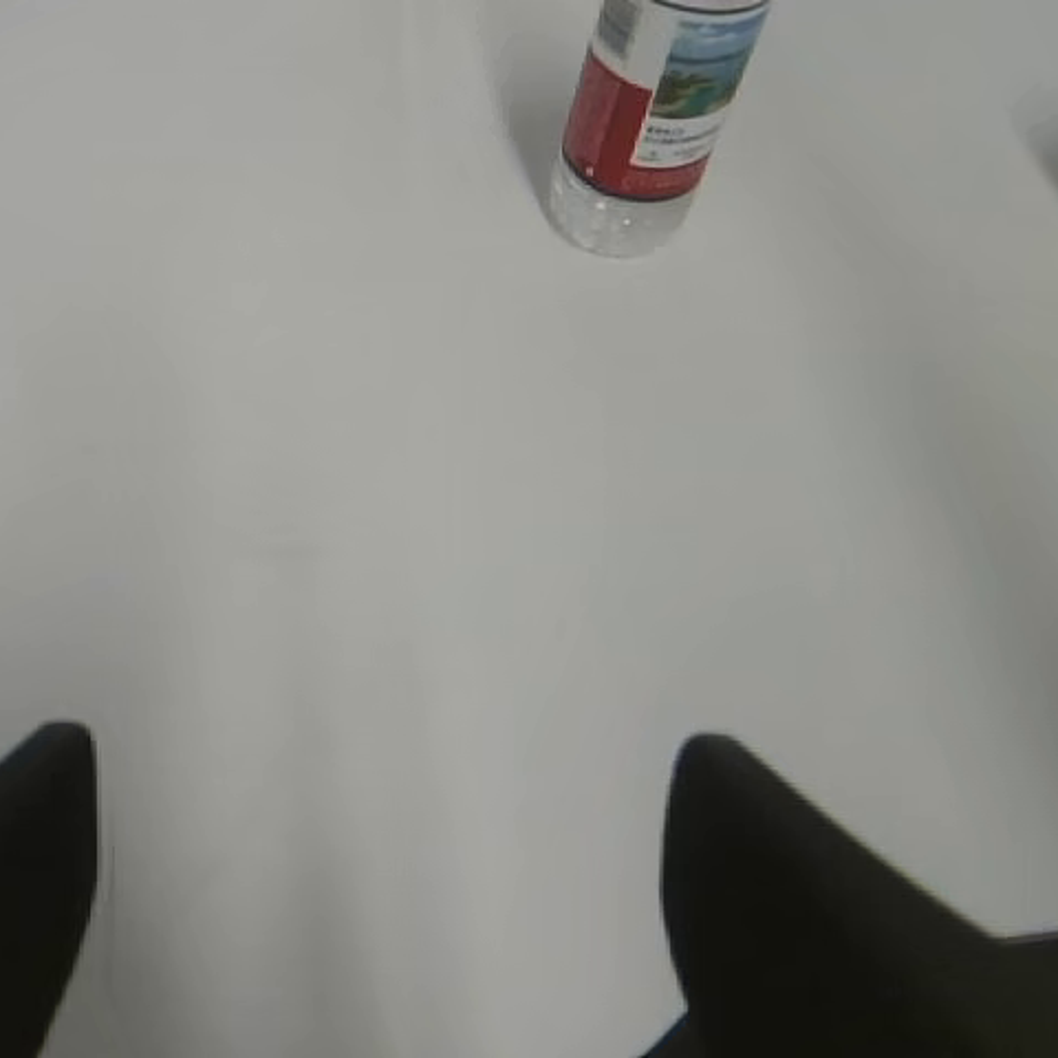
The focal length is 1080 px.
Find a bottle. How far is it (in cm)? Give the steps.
Pixel: (664, 67)
Endpoints: (578, 90), (715, 138)
Size in the image = √((715 − 578)² + (138 − 90)²) = 145 px
Physical size ≈ 5.8 cm
Distance from the camera = focal length × physical size / size in the image = 1080 × 5.8 / 145 = 43.2 cm
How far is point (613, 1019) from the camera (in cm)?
30.3
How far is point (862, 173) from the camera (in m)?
0.531
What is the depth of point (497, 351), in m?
0.447
